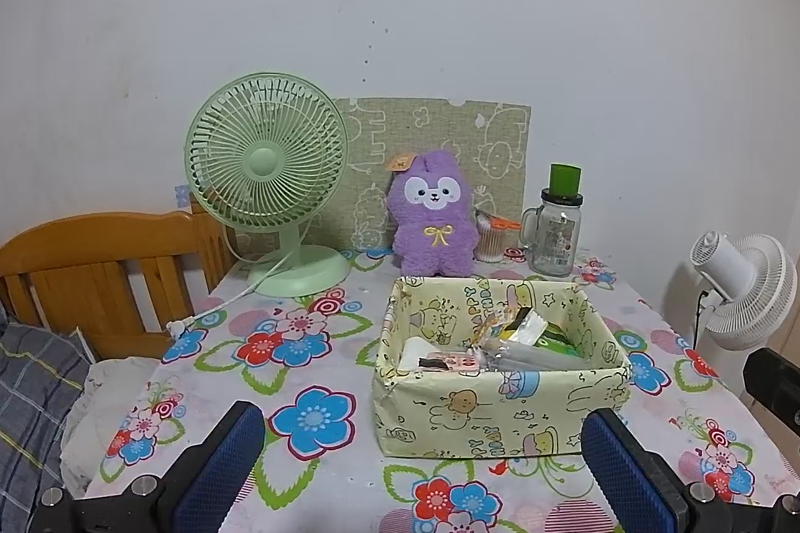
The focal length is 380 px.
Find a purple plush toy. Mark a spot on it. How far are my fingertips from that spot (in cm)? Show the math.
Where the fingertips would meet: at (419, 395), depth: about 13.1 cm
Purple plush toy: at (427, 196), depth: about 58.7 cm
Forward = object depth - fingertip depth = 58.7 - 13.1 = 45.6 cm
Right of the fingertips: about 1.2 cm
Down from the fingertips: about -19.0 cm
Straight-line distance = sqrt(forward^2 + right^2 + down^2) = sqrt(45.6^2 + 1.2^2 + (-19.0)^2) = 49.4 cm
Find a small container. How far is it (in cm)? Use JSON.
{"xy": [548, 235], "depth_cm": 60.0}
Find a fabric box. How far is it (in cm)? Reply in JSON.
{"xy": [434, 415], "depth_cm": 26.3}
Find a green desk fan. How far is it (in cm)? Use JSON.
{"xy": [265, 146], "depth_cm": 40.2}
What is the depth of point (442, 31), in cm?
54.3
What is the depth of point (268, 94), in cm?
38.6
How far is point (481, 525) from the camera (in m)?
0.241
